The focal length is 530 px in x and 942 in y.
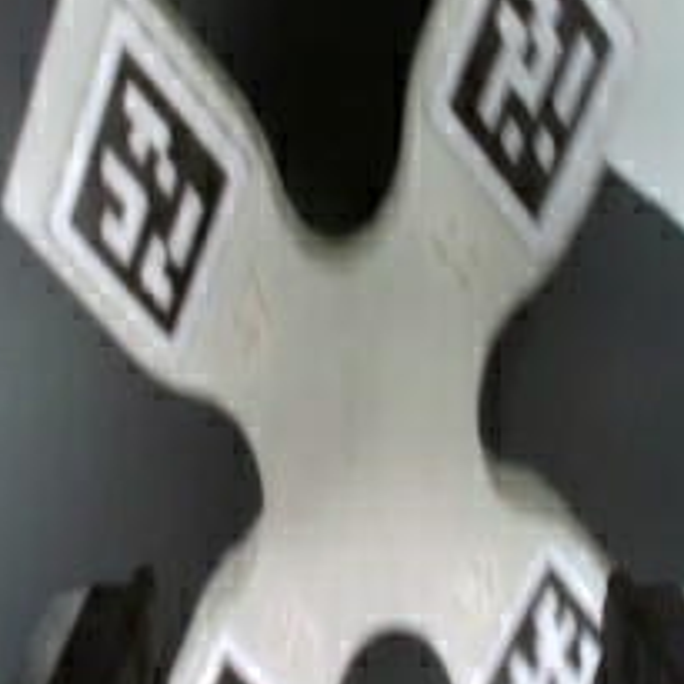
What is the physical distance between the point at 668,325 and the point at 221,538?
4.77 inches

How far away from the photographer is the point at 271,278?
0.092 meters

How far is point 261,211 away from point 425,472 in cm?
4.0

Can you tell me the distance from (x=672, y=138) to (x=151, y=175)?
0.389ft

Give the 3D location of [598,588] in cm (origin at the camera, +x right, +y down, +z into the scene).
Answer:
(5.0, 2.7, 10.3)

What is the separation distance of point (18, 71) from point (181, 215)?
6.2 cm

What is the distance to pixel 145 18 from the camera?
0.085 m

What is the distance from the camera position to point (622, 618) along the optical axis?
75 millimetres

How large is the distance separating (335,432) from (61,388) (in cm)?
7.9

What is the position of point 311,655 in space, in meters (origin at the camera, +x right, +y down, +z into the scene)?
(-0.006, 0.035, 0.104)

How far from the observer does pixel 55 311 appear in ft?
0.433

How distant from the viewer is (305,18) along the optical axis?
0.121 metres

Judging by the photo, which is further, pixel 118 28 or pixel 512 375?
pixel 512 375

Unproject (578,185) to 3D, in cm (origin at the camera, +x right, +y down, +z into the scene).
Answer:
(4.0, -1.5, 9.0)

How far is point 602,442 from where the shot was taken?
0.460 feet

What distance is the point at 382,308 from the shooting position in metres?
0.094

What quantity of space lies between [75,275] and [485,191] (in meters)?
0.071

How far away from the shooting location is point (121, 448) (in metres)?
0.138

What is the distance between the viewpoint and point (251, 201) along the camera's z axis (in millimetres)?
90

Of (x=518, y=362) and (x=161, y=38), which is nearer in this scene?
(x=161, y=38)

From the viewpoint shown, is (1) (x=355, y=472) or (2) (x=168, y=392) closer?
(1) (x=355, y=472)
